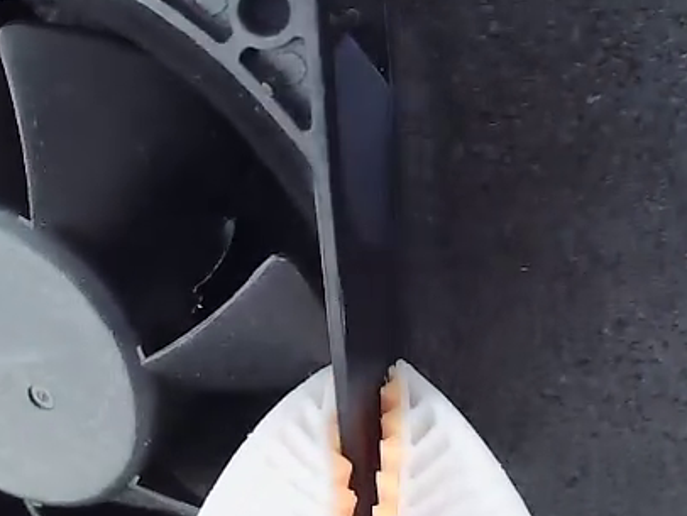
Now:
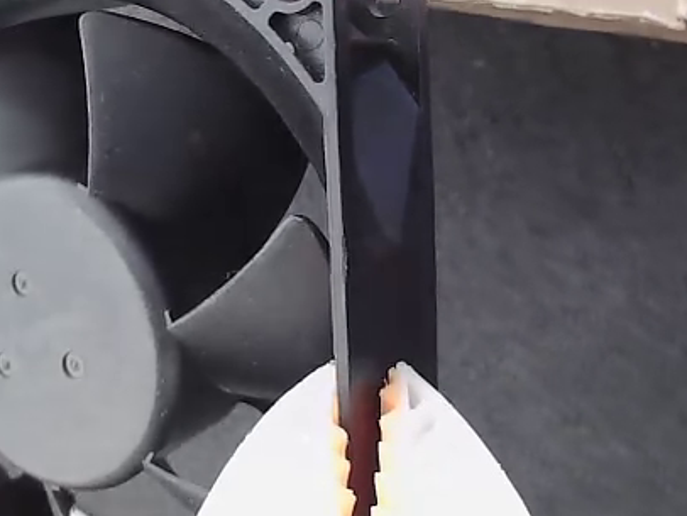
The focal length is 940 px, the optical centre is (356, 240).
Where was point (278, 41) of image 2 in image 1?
moved
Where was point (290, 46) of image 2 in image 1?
moved
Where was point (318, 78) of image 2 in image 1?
moved
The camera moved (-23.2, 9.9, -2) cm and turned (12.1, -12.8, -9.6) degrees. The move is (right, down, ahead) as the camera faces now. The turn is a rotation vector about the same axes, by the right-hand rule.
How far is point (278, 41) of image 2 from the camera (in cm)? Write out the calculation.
Same point in image 1: it moved, so can't triangulate
Depth by eye ≈ 12.8 cm
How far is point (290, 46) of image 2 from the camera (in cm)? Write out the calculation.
Same point in image 1: it moved, so can't triangulate
Depth by eye ≈ 12.8 cm
